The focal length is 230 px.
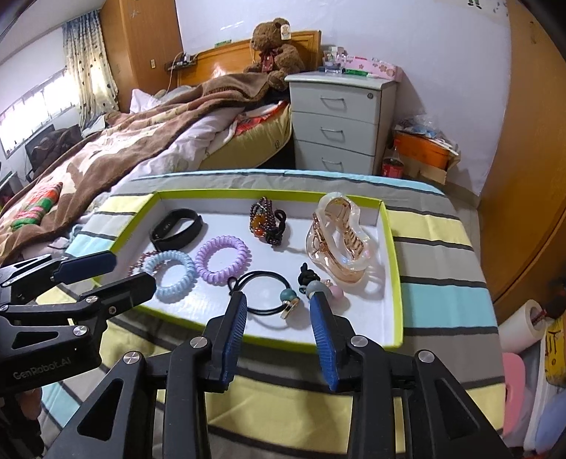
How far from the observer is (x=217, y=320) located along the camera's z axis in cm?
8.9

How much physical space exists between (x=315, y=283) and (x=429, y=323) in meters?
0.11

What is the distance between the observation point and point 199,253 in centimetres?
21.5

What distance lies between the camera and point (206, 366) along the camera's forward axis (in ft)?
0.21

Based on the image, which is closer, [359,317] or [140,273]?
[140,273]

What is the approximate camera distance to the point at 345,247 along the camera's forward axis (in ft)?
0.60

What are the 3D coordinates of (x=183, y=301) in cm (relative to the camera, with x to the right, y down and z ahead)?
(-9.0, 6.4, 18.5)

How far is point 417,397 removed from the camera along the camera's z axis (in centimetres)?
4.8

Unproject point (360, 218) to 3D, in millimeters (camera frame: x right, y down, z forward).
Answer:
(84, -13, 236)

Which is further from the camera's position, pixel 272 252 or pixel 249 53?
pixel 249 53

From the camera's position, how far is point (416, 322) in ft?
0.51

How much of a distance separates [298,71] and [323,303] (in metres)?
1.18

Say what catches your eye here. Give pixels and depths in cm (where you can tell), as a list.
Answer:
- brown blanket (129, 140): 83.6 cm
- paper roll (527, 319)

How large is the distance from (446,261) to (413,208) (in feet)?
0.28

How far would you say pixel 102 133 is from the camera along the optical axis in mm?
1246

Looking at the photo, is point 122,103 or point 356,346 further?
point 122,103

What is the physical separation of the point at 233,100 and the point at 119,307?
0.94 meters

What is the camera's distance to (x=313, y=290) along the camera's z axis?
0.530 ft
